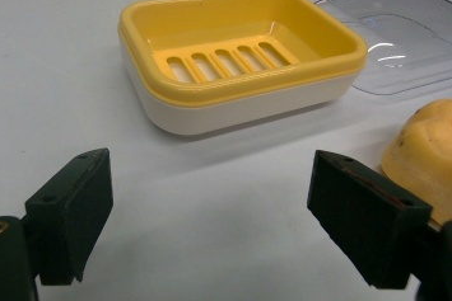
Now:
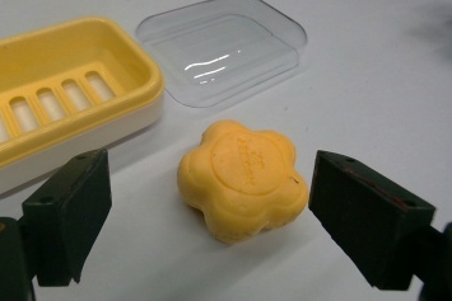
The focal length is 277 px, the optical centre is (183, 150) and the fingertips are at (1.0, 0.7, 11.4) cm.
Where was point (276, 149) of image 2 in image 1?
out of view
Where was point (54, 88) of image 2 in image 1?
[231, 51]
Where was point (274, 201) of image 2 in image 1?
out of view
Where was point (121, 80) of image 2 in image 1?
[298, 53]
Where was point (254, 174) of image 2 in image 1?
out of view
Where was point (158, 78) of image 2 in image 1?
[364, 46]
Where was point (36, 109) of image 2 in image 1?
[218, 66]
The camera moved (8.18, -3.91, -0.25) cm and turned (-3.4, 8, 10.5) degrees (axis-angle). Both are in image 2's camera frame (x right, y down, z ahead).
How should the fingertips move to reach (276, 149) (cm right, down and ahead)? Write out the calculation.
In image 1: out of view, so can't triangulate
Depth by eye ≈ 14.0 cm
Right of the camera = (x - centre x) × depth / focal length = (276 - 183) × 14.0 / 277 = 4.7 cm
Down from the camera = (y - centre y) × depth / focal length = (149 - 150) × 14.0 / 277 = -0.1 cm
From the fingertips = (right, down, depth) - fingertips = (4.7, -0.1, 14.0) - (1.0, 0.7, 11.4) = (3.7, -0.8, 2.6) cm
Would the fingertips close on that exact spot? no
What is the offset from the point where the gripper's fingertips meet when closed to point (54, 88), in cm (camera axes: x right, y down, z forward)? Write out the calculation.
In image 1: (231, 51)
Lens distortion: small
With the camera's turn undone = (231, 51) rotated by (3.4, -8, -10.5) degrees = (172, 29)
Disparity in x = 172 - 54 = 118 px
Pixels from centre = 172 - 183 = -11 px
Depth = (focal length × move right - pixels from centre × move ahead) / disparity = (277 × 8.18 - (-11) × (-0.25)) / 118 = (2265.86 - 2.75) / 118 = 2263.11 / 118 = 19.2 cm
Right of the camera = (x - centre x) × depth / focal length = (54 - 183) × 19.2 / 277 = -8.9 cm
Down from the camera = (y - centre y) × depth / focal length = (88 - 150) × 19.2 / 277 = -4.3 cm
From the fingertips = (right, down, depth) - fingertips = (-8.9, -4.3, 19.2) - (1.0, 0.7, 11.4) = (-9.9, -5.0, 7.8) cm
Would the fingertips close on that exact spot? no
